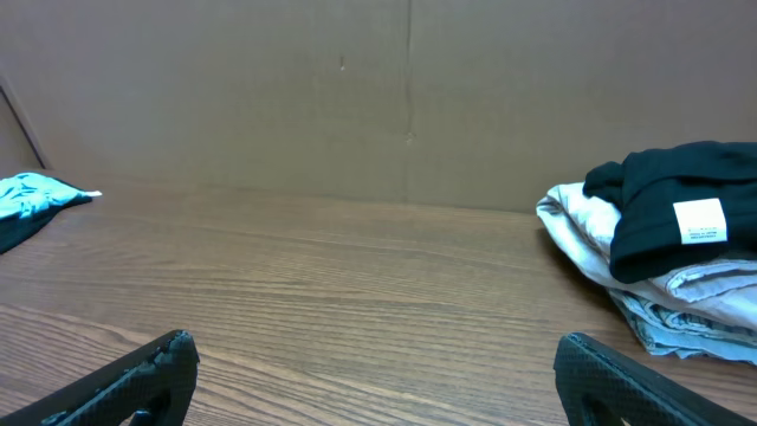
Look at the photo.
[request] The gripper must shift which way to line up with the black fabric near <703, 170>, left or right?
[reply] right
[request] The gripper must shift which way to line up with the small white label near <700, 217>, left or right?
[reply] right
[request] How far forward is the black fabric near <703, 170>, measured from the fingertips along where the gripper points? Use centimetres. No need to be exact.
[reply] 25 cm
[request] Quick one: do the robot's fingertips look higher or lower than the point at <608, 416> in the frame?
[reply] higher
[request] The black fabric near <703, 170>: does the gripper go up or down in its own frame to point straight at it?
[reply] down
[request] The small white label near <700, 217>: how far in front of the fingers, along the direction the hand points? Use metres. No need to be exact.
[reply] 0.18 m
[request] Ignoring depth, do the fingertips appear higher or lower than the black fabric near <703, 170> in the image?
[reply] lower
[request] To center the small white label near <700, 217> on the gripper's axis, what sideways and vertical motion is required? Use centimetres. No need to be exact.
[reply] 24 cm to the right / 5 cm down
